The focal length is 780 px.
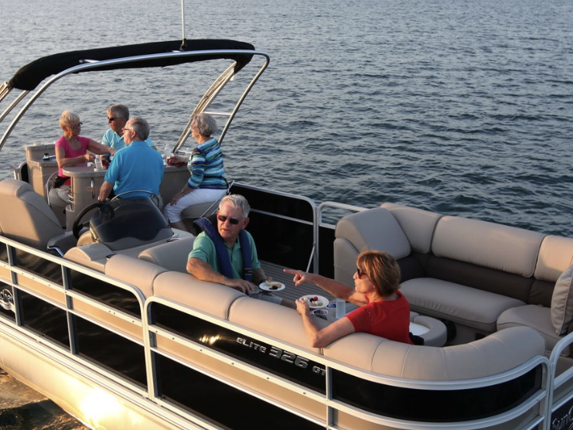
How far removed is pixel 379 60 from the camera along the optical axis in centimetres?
3636

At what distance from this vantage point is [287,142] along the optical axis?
20.0m

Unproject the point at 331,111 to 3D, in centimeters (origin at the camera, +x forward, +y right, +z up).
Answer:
(2379, 135, 310)

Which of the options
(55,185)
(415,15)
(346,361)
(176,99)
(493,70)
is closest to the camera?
(346,361)

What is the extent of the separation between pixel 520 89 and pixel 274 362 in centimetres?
2488

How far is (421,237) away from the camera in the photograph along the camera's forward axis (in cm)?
710

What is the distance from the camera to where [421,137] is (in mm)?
20477

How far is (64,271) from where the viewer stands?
617cm

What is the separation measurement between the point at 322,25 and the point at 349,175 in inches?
1755

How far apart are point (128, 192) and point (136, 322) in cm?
178

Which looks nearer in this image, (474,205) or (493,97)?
(474,205)

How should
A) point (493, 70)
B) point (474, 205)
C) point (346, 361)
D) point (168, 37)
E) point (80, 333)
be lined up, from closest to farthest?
point (346, 361) < point (80, 333) < point (474, 205) < point (493, 70) < point (168, 37)

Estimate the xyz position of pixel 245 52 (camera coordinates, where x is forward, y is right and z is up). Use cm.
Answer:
(804, -42, 165)

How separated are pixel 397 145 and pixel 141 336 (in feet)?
48.0

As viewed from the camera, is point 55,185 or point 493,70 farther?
point 493,70

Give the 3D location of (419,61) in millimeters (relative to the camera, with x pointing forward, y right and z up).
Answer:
(35730, 5979, 6880)

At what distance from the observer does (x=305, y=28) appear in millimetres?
57260

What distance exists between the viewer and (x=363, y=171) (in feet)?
57.0

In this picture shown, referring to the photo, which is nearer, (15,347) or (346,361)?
(346,361)

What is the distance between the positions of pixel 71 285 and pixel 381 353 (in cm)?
300

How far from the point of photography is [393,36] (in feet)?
162

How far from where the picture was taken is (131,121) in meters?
7.46

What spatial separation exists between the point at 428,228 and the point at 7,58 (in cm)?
3501
